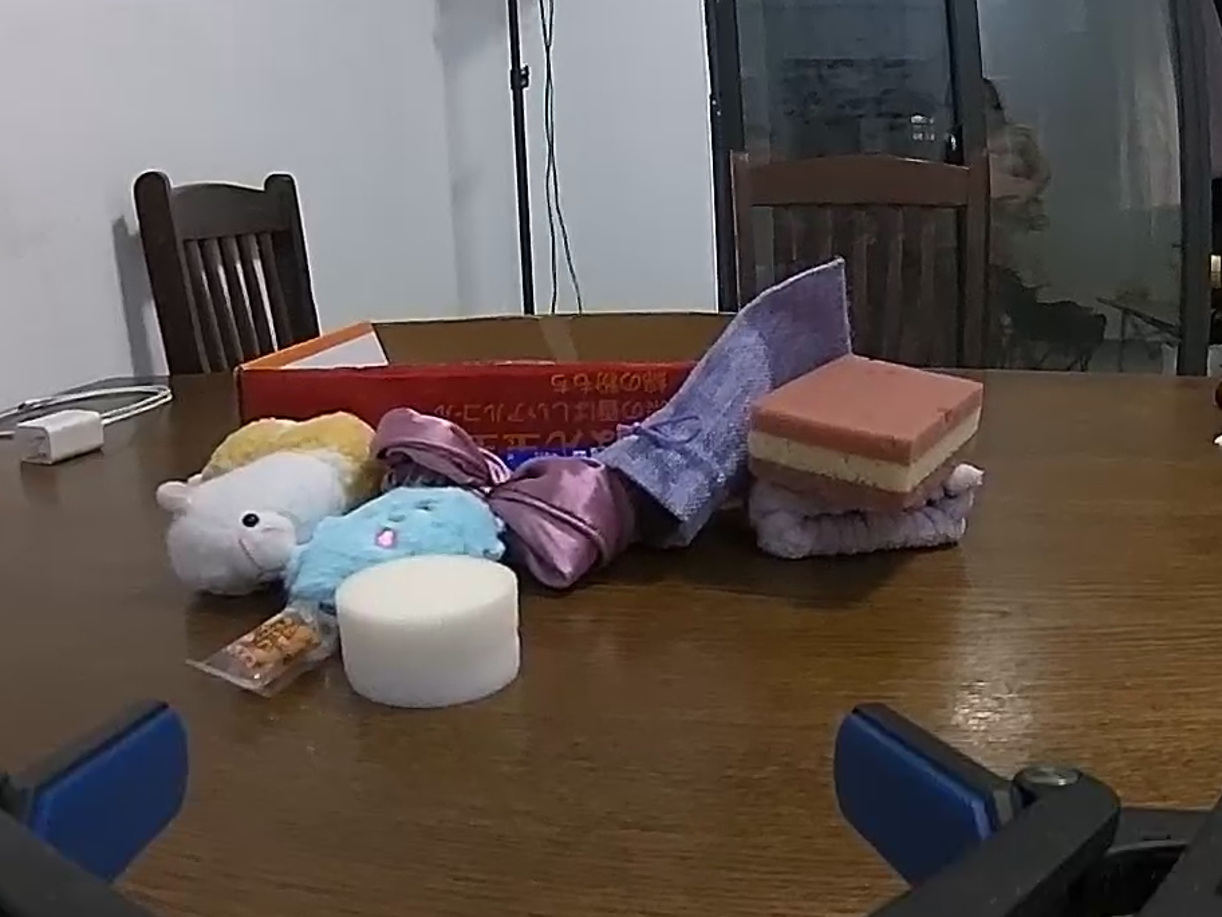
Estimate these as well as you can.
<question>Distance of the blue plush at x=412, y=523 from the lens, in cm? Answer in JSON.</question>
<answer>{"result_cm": 36.2}</answer>
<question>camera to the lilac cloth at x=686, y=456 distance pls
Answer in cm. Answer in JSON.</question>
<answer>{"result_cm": 39.2}</answer>
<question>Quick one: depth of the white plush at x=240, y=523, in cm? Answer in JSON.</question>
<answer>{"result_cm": 38.4}</answer>
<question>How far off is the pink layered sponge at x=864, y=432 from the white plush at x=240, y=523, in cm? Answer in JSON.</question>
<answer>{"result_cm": 24.3}</answer>
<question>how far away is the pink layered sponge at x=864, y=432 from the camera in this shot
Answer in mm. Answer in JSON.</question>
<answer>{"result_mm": 355}</answer>
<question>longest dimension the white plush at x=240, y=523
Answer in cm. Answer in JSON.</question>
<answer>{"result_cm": 7.8}</answer>
